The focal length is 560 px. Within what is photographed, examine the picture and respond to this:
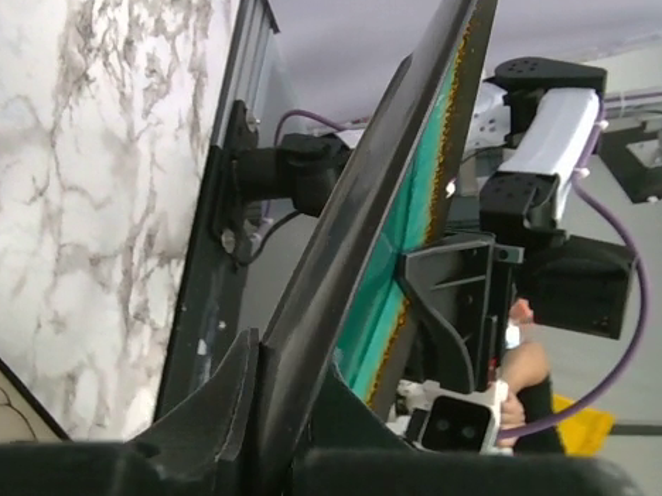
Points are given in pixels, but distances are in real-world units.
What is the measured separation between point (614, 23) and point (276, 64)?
529 mm

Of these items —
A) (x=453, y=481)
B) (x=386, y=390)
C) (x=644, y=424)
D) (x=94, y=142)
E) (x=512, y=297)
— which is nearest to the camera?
(x=453, y=481)

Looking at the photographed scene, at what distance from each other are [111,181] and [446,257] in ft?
0.905

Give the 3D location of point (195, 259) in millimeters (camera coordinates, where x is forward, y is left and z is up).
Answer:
(569, 140, -12)

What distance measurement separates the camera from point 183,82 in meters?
0.565

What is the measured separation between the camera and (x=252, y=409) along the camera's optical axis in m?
0.091

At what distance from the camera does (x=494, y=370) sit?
352mm

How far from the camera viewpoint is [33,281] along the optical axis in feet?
1.138

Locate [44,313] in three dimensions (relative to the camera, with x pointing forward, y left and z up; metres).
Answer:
(0.354, 0.189, -0.043)

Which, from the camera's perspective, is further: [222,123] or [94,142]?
[222,123]

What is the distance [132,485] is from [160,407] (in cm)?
48.8

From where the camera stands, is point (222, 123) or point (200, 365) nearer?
point (200, 365)

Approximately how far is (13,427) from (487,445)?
0.950 feet

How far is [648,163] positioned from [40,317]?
0.927 meters

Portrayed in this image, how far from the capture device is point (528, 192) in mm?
470

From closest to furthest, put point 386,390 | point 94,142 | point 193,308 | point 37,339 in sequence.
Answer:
point 386,390, point 37,339, point 94,142, point 193,308

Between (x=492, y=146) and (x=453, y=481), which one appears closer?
(x=453, y=481)

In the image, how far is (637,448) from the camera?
8.242 feet

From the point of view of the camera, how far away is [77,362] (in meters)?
0.381

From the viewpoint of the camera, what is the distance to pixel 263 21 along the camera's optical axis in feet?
2.685

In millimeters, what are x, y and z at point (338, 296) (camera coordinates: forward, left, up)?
(99, -1, -9)

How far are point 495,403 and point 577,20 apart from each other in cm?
73.5

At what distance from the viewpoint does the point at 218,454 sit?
0.069 m
